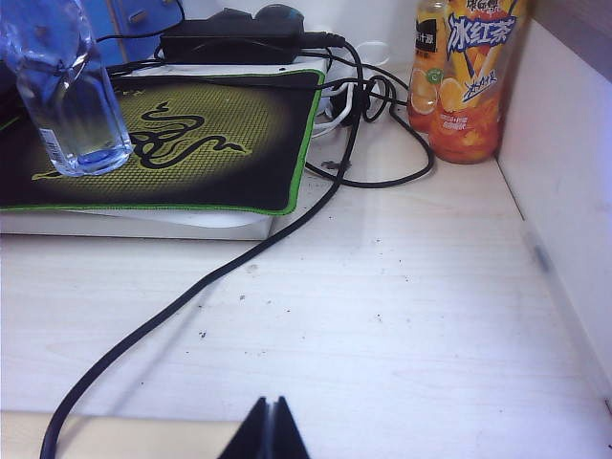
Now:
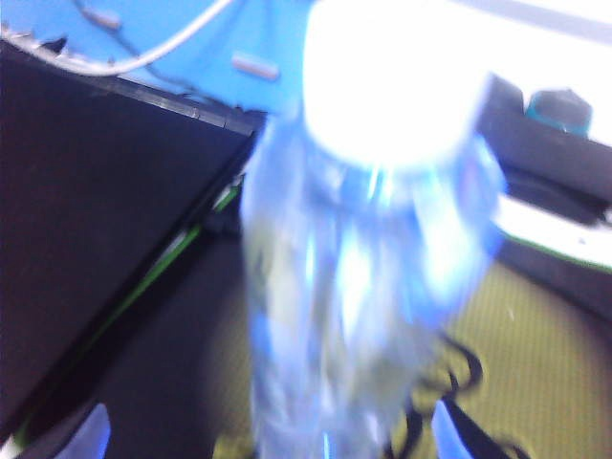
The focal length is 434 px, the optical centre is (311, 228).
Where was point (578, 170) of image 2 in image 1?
[272, 28]
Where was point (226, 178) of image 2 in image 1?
hidden
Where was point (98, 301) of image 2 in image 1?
out of view
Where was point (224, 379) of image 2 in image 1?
[39, 157]
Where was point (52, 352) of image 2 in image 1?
out of view
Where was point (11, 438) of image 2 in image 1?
out of view
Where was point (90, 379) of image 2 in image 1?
out of view
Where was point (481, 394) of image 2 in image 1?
[204, 126]
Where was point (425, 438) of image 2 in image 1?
[166, 145]
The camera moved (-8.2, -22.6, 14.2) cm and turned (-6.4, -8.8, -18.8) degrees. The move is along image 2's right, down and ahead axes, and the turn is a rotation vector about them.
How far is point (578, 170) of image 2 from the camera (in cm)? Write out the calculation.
Match in image 1: (272, 28)
Lens distortion: small
Corrected for the turn = (272, 28) rotated by (6.4, 8.8, 18.8) degrees = (417, -27)
Disparity in y = -27 - 170 = -197 px
Pixels from centre = -27 - 228 = -255 px
Depth = (focal length · move down - pixels from centre · move ahead) / disparity = (434 · (-22.6) - (-255) · 14.2) / (-197) = (-9808.4 - (-3621)) / (-197) = -6187.4 / (-197) = 31.4 cm
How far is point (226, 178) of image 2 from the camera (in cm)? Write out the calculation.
Match in image 1: hidden, so can't triangulate
Depth ≈ 29.5 cm
